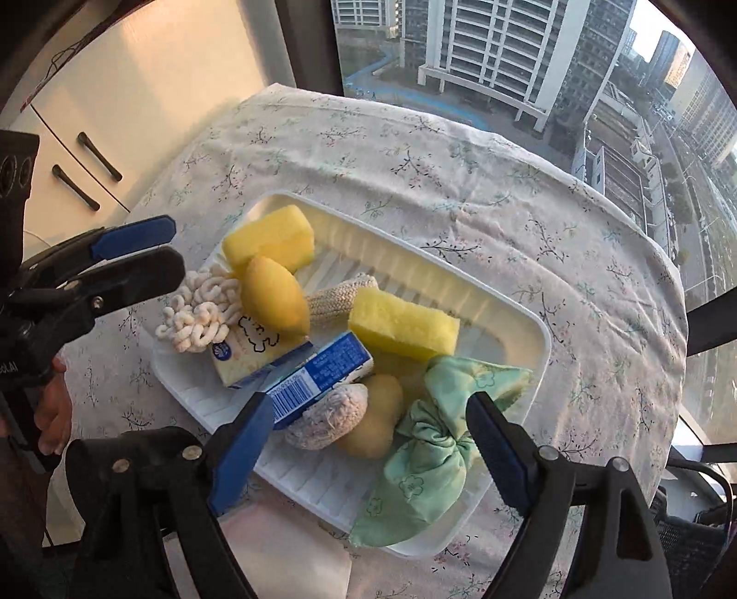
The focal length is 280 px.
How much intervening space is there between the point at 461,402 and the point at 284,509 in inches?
6.45

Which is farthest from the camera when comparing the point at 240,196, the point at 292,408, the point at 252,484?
the point at 240,196

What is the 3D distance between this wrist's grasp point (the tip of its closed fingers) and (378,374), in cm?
5.3

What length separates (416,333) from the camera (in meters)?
0.163

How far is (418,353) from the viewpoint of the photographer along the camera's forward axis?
166mm

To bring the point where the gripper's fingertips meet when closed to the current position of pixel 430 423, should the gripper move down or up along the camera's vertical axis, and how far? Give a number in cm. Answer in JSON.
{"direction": "down", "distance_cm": 2.2}

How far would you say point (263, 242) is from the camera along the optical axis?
18.4 cm

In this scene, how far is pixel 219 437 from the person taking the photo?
0.266 feet

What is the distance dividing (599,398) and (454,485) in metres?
0.170

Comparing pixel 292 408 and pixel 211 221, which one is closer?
pixel 292 408

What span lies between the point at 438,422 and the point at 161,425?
25.1 cm

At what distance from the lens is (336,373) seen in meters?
0.158

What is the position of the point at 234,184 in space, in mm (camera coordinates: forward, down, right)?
(276, -158, -157)

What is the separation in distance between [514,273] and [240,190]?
297 millimetres

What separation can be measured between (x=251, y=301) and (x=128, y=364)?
0.669 feet

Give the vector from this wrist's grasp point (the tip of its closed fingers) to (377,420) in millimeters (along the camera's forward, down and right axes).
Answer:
(37, 25, 4)

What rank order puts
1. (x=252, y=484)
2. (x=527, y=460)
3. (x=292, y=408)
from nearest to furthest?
(x=527, y=460), (x=292, y=408), (x=252, y=484)

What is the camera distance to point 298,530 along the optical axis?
17.2 cm

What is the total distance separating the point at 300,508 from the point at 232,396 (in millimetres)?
107

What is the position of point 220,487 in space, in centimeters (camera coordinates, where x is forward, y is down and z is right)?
(6.5, 5.0, -4.4)

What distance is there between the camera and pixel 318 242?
0.799ft

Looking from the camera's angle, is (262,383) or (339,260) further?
(339,260)

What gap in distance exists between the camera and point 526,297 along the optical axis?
0.715 feet

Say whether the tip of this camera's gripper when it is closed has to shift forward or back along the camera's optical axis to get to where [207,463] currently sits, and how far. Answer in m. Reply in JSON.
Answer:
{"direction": "back", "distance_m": 0.060}

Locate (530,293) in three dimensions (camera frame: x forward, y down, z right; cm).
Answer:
(21.9, -2.3, 14.2)

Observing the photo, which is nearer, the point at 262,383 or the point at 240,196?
the point at 262,383

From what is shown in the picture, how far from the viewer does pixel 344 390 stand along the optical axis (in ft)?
0.502
